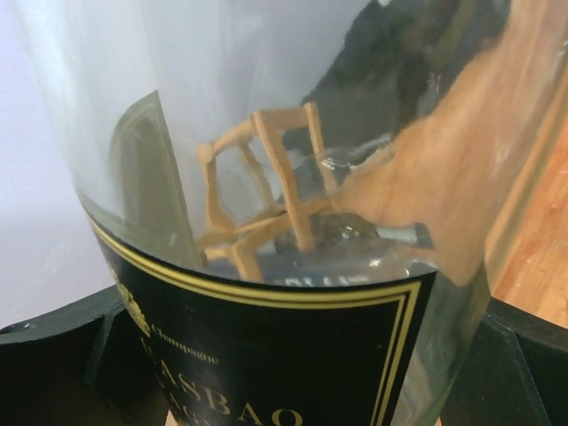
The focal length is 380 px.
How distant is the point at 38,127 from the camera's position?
508 millimetres

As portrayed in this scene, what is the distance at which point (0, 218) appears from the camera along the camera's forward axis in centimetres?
51.3

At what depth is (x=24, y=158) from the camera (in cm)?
51.0

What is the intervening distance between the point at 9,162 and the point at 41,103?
0.085 meters

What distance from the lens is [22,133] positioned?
0.500 metres

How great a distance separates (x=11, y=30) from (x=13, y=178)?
177 mm

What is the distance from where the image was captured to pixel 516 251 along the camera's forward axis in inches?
15.98

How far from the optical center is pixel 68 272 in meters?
0.581

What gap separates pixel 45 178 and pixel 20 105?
9.6cm

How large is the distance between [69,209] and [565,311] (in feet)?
2.039

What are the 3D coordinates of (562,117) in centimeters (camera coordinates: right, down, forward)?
(33.7, -11.6, 43.9)

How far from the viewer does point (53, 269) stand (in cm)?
56.8

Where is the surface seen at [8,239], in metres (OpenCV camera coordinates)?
(-0.363, 0.035, 0.525)

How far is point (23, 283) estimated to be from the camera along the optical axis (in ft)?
1.806

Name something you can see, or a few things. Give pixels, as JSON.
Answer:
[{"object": "light wooden rack", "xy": [267, 195]}]
